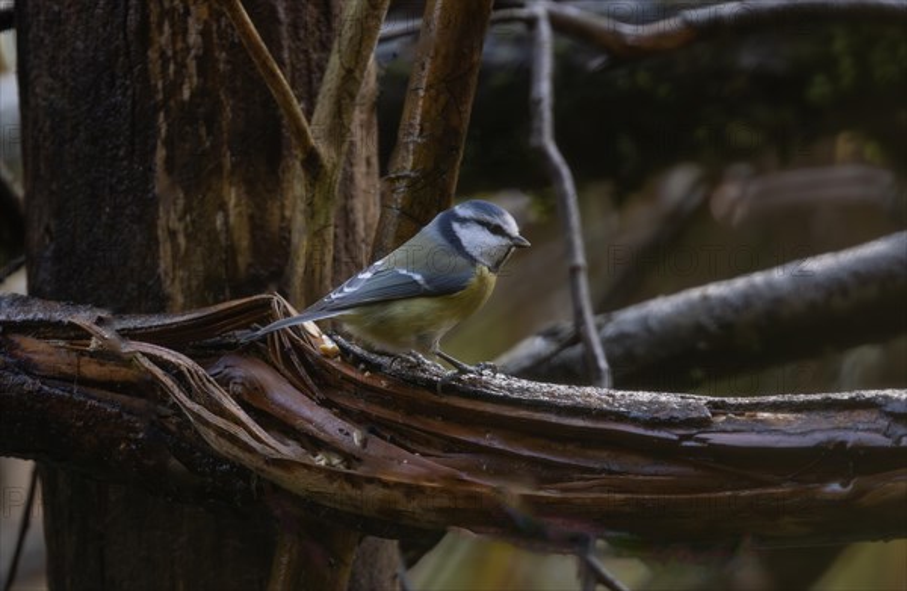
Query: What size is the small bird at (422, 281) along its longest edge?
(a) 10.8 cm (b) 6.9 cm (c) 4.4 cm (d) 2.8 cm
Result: a
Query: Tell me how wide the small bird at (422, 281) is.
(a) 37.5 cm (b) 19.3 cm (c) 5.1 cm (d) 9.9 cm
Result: c
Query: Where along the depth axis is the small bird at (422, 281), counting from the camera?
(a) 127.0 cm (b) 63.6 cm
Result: b
